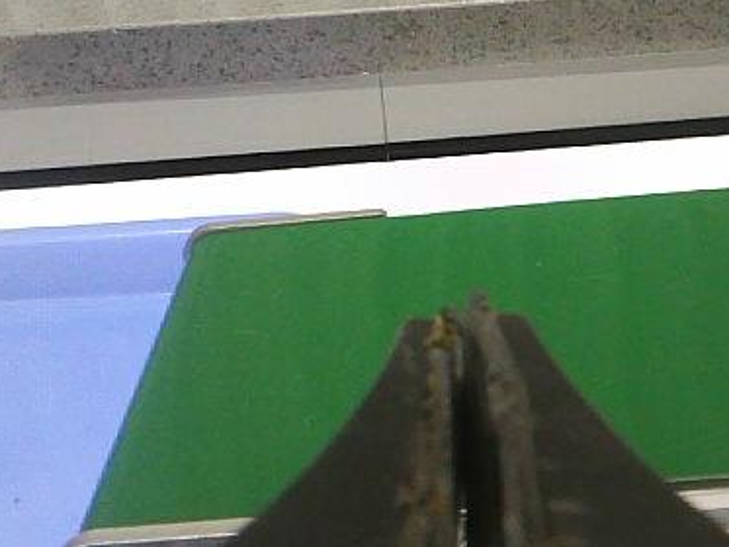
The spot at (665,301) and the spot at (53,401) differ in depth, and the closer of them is the spot at (665,301).
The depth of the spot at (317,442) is 11 inches.
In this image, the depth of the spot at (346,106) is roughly 22 inches.
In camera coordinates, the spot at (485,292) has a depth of 13 inches.
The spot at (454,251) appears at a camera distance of 14 inches.
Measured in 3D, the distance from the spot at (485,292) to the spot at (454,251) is 1 inch.
